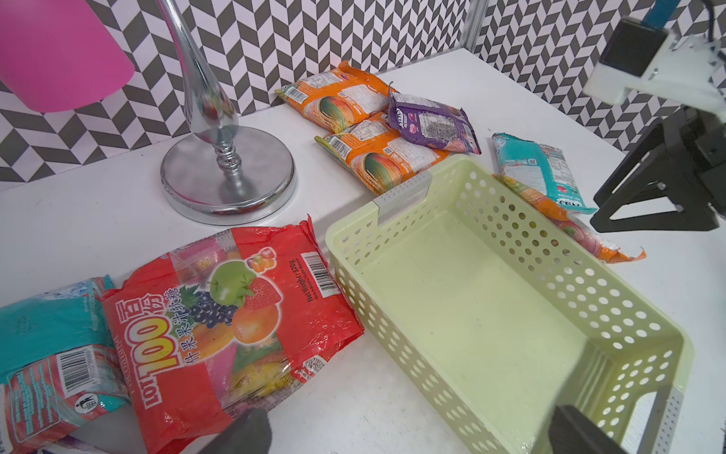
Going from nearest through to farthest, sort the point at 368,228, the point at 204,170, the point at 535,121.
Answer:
the point at 368,228
the point at 204,170
the point at 535,121

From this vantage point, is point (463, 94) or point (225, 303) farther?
point (463, 94)

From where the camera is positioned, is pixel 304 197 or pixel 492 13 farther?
pixel 492 13

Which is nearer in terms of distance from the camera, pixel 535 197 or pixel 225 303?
pixel 225 303

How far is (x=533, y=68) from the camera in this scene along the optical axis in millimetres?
696

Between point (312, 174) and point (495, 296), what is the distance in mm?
282

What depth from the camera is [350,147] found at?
0.416 metres

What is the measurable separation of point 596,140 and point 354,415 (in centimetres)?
66.2

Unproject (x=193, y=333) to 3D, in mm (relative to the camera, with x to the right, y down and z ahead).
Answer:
(-128, 77, 238)

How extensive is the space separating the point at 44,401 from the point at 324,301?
19.5 cm

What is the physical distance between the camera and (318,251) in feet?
0.971

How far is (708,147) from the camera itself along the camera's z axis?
0.172m

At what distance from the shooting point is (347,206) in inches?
15.54

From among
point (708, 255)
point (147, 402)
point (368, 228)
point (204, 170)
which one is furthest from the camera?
point (708, 255)

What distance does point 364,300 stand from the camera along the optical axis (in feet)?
0.861

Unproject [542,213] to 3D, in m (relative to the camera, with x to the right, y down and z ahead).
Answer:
(0.200, -0.014, 0.313)

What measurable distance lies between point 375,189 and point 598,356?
31.4 centimetres

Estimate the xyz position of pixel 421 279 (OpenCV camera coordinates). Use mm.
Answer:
(70, 58, 338)

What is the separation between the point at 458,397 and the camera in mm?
205

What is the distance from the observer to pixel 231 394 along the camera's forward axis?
0.714 feet

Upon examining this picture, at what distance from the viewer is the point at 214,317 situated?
245 millimetres

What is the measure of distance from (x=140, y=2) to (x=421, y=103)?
0.363 metres

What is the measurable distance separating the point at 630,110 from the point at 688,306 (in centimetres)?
41.3
